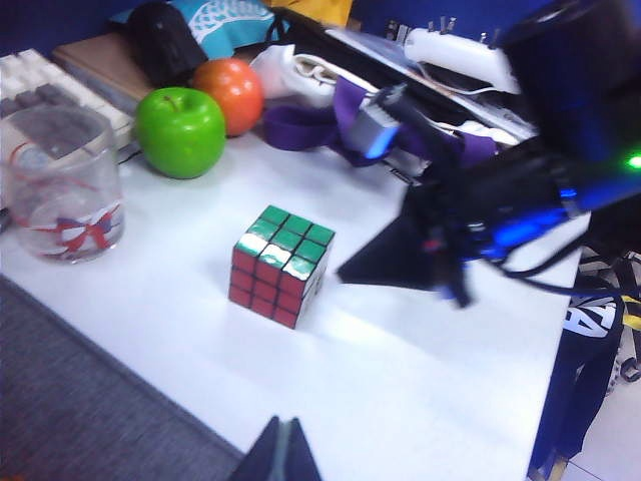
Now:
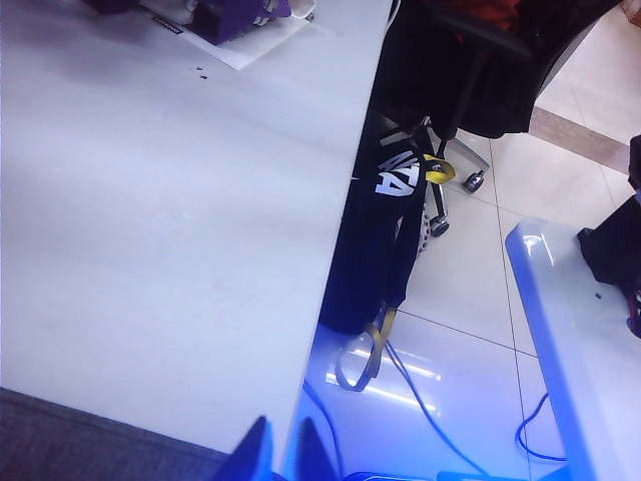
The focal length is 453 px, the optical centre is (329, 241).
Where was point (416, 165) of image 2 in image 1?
[611, 306]
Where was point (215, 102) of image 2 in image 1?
hidden
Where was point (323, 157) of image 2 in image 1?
[532, 309]
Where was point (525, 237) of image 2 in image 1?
out of view
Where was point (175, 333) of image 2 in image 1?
[396, 459]
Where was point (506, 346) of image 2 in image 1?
out of view
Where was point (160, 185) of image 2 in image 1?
[389, 318]
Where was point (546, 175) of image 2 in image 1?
out of view
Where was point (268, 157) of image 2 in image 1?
[480, 303]
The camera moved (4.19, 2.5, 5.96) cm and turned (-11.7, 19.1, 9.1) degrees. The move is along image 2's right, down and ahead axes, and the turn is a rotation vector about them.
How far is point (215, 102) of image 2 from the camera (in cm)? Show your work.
In image 1: hidden, so can't triangulate
Depth ~ 37.6 cm
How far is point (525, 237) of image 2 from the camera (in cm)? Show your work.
In image 1: out of view, so can't triangulate
Depth ~ 41.5 cm
